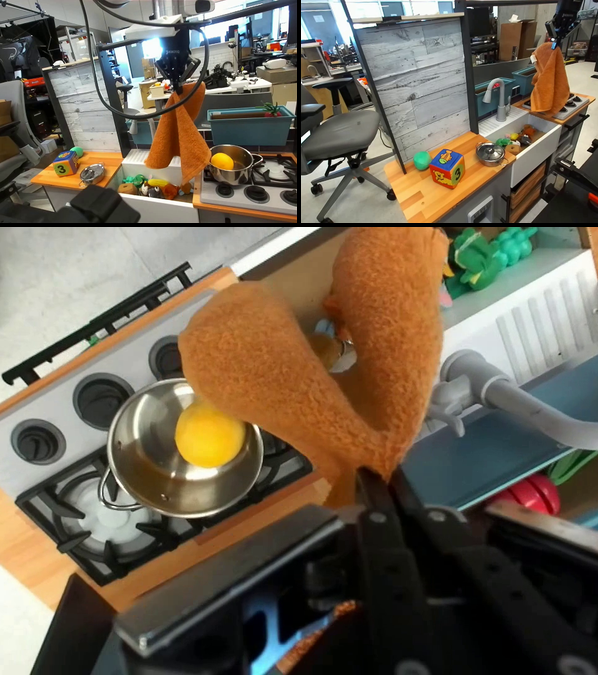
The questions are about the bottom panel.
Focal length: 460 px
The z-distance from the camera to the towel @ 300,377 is 16.3 cm.
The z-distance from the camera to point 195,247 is 97.5 cm.
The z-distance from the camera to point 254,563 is 10.1 cm.
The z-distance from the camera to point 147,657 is 8.3 cm.
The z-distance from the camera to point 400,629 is 8.1 cm.
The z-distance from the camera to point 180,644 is 8.4 cm.
